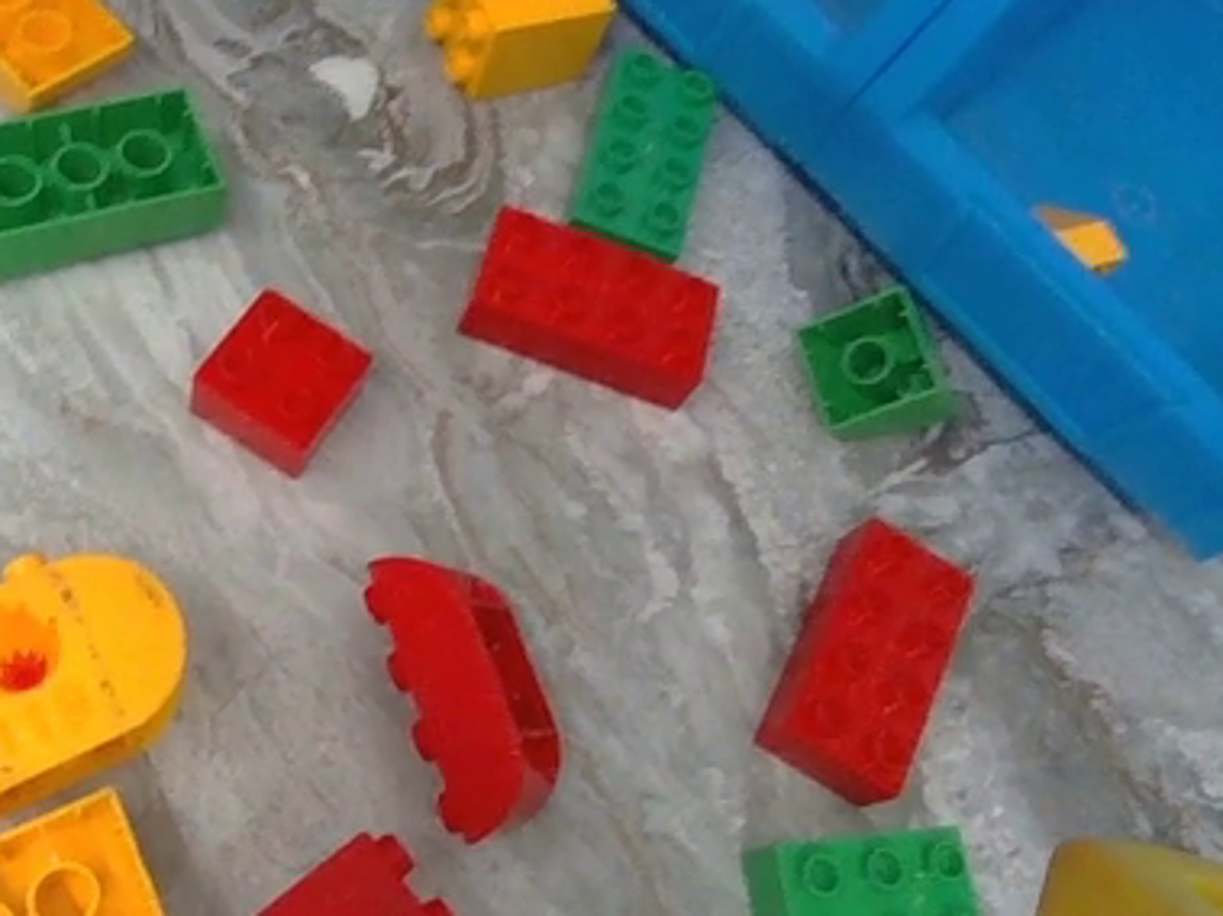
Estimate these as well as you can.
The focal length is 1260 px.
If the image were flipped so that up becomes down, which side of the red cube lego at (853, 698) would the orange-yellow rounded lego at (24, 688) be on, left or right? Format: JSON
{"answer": "left"}

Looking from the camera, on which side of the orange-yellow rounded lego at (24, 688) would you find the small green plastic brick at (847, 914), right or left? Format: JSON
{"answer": "right"}

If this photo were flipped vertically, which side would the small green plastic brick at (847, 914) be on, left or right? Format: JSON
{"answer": "right"}

